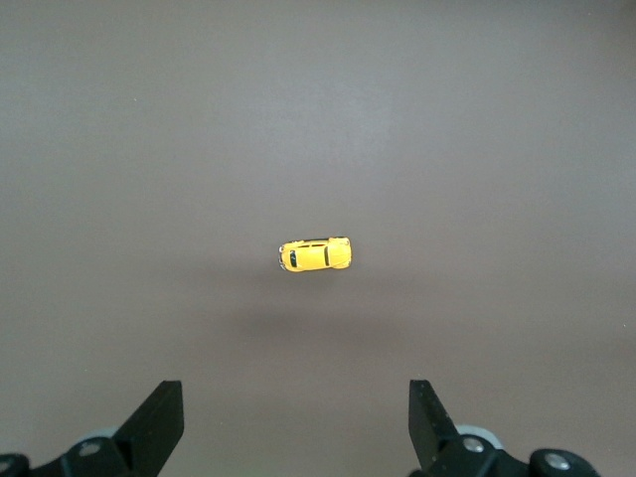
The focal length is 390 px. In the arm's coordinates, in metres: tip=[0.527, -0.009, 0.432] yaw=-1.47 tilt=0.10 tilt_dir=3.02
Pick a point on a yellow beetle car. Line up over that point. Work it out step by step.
Yellow beetle car: pixel (316, 253)
Where the gripper would land: (320, 231)
Offset right in the image ~ -0.006 m
Offset up in the image ~ -0.028 m
Image right, in the arm's axes = (cos(yaw), sin(yaw)) = (cos(-1.47), sin(-1.47)) = (0.101, -0.995)
Image up, in the arm's axes = (-sin(yaw), cos(yaw)) = (0.995, 0.101)
Move = offset right * image right + offset up * image up = -0.006 * (0.101, -0.995) + (-0.028) * (0.995, 0.101) = (-0.028, 0.003) m
Target = tip + move = (0.527, -0.009) + (-0.028, 0.003) = (0.499, -0.006) m
Distance to move = sqrt((-0.028)**2 + 0.003**2) = 0.028 m
Lined up before moving (within 0.02 m)? 0.028 >= 0.02, so no
